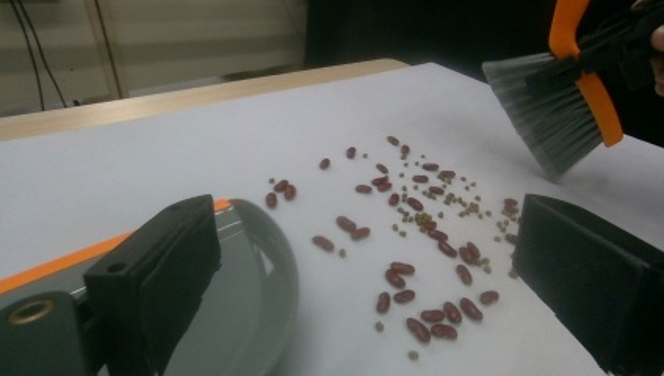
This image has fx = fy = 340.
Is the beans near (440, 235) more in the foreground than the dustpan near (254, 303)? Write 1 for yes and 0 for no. 0
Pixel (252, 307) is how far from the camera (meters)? 0.197 meters.
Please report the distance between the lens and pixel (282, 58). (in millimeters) 1693 millimeters.
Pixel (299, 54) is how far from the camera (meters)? 1.733 meters.
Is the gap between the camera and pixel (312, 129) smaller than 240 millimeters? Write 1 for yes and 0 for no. 0
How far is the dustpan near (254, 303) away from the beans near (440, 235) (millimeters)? 148 millimeters.
